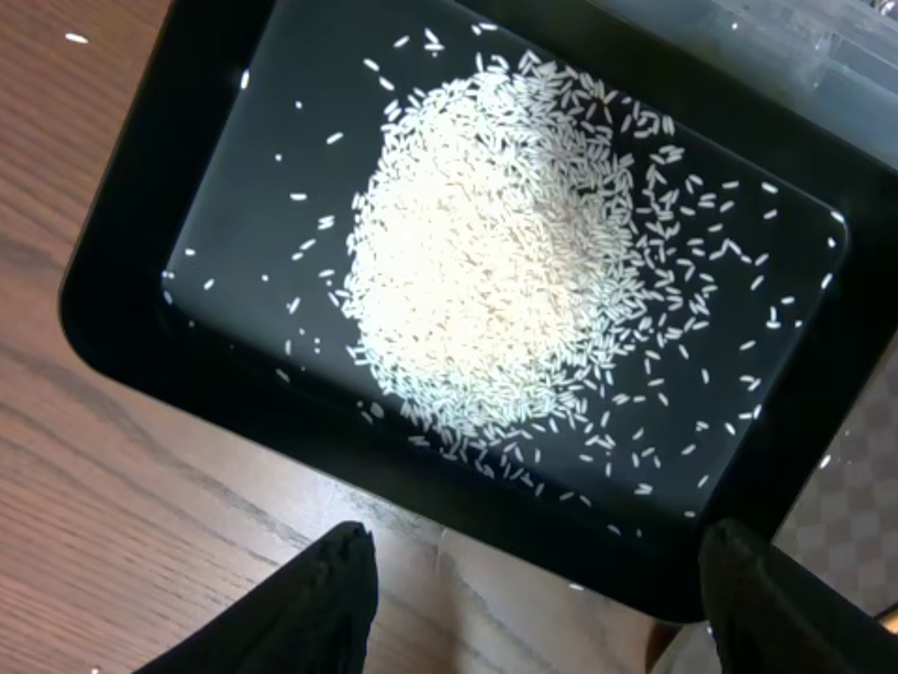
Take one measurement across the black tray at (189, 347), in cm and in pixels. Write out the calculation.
Physical size ≈ 27.7 cm
Edges: (137, 98), (848, 409)
Size in the image = sqrt((848 - 137)^2 + (409 - 98)^2) = 776 px
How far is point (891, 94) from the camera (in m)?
0.174
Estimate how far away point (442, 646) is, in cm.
28.4
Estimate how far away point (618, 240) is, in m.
0.251
